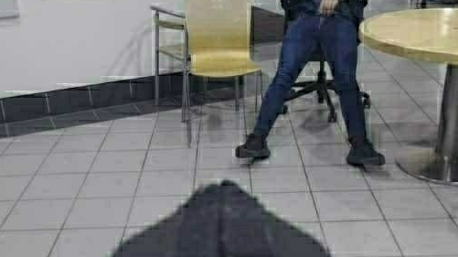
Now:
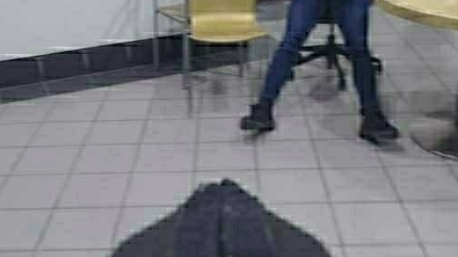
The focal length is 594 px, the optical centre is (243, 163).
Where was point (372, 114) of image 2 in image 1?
[358, 142]
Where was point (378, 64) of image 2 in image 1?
[365, 98]
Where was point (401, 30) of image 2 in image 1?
[387, 68]
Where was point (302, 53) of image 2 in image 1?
[294, 89]
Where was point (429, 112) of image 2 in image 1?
[414, 141]
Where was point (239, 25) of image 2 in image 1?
[236, 61]
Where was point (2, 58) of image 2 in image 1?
[9, 94]
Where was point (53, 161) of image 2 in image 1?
[60, 187]
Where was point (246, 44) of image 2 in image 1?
[242, 81]
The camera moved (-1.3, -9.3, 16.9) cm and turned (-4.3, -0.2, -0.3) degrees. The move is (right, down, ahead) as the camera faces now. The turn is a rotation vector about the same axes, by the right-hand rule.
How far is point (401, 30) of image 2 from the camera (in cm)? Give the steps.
Match in image 1: (387, 68)
Lens distortion: small
Corrected for the turn = (387, 68) rotated by (4.3, 0.2, 0.3) degrees = (392, 22)
Disparity in x = 392 - 401 = -9 px, too small to triangulate
Estimated depth ≈ 414.6 cm
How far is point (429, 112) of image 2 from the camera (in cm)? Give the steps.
Match in image 1: (414, 141)
Lens distortion: small
Corrected for the turn = (414, 141) rotated by (4.3, 0.2, 0.3) degrees = (417, 97)
Disparity in y = 97 - 112 = -15 px
Pixels from centre = 97 - 163 = -66 px
Depth = (focal length · move down - pixels from centre · move ahead) / disparity = (594 · (-9.3) - (-66) · 16.9) / (-15) = (-5524.2 - (-1115.4)) / (-15) = -4408.8 / (-15) = 293.9 cm
